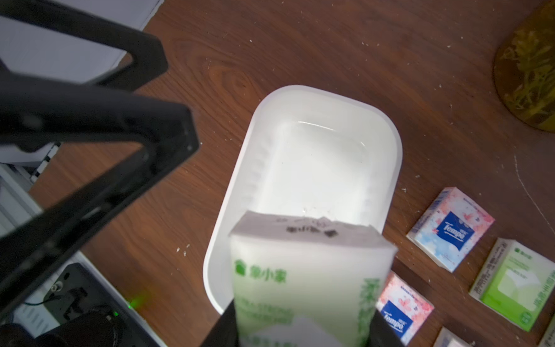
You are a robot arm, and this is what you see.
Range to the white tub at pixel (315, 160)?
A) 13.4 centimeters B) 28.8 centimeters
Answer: B
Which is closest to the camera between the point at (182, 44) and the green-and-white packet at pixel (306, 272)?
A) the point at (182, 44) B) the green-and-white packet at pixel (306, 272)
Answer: B
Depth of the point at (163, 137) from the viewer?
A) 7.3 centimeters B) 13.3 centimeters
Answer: A
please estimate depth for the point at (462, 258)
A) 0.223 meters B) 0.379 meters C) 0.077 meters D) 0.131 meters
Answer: A
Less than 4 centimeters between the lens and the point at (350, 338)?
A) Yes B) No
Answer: B
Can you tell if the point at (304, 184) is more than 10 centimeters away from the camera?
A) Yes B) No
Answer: A
